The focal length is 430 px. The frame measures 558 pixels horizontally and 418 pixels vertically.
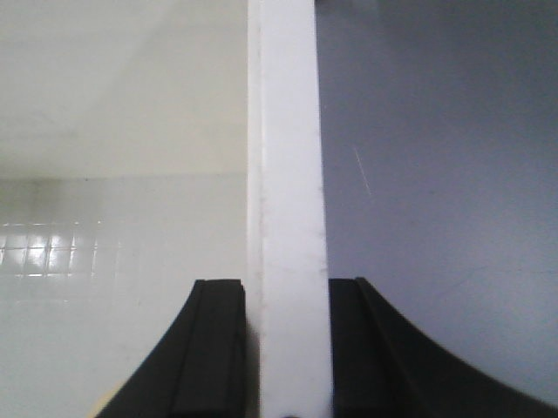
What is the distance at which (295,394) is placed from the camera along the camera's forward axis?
0.07 m

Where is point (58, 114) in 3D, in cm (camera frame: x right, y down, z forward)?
(-21.5, -7.9, 42.7)

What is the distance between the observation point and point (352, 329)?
0.09m

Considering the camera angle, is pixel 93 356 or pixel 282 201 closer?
pixel 282 201

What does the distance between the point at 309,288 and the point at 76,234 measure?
562mm

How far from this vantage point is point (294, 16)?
11.5cm

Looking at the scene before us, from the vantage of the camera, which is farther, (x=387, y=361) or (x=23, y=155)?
(x=23, y=155)

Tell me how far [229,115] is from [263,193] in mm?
321

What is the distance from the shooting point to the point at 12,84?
11.41 inches

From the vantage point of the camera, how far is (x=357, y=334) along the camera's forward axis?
91 mm

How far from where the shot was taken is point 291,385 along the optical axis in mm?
76

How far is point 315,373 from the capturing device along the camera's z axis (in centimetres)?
7.8

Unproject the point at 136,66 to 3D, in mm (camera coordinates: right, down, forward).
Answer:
(-88, -80, 269)

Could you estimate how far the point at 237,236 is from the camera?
3.087 ft

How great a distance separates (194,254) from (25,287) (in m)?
0.25

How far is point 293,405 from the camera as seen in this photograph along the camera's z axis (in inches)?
2.90

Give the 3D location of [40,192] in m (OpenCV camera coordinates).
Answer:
(-0.390, -0.004, 0.715)

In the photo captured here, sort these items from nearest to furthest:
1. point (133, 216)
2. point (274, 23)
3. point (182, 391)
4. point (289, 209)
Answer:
point (182, 391)
point (289, 209)
point (274, 23)
point (133, 216)

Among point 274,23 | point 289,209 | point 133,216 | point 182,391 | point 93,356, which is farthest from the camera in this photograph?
point 133,216

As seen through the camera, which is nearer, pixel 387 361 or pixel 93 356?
pixel 387 361

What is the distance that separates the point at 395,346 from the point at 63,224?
2.050 feet

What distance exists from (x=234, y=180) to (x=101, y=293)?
1.678 feet

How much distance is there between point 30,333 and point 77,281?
0.270 feet
